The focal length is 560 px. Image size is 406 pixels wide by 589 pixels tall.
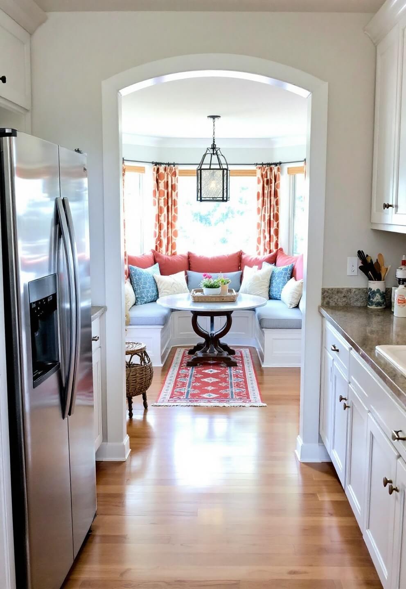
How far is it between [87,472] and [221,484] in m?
0.87

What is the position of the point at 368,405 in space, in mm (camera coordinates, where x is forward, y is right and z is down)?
(2166, 644, 435)

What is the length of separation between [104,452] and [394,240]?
214cm

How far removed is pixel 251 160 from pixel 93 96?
15.4 feet

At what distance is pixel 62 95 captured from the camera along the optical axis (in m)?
3.14

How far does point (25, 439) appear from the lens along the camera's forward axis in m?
1.79

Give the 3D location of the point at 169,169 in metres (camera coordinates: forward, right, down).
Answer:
(7.40, -0.45, -1.67)

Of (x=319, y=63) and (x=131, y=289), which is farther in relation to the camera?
(x=131, y=289)

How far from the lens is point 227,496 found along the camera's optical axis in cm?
291

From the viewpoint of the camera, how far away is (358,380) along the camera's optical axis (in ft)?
7.70

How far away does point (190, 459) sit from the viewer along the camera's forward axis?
337cm

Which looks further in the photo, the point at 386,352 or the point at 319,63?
the point at 319,63

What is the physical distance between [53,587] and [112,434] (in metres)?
1.36

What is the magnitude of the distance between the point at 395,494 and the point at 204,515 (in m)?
1.23

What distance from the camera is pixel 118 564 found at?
232 centimetres

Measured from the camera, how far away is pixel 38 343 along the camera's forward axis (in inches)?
78.5

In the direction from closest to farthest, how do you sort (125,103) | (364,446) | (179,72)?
(364,446), (179,72), (125,103)

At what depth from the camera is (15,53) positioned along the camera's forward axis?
288 cm

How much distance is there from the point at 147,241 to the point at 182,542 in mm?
5414

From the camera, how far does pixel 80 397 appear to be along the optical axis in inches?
92.8

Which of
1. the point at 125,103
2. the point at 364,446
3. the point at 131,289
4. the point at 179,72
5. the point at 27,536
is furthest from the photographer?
the point at 131,289

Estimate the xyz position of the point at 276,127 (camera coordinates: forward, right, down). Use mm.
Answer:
(6594, 867, -1984)
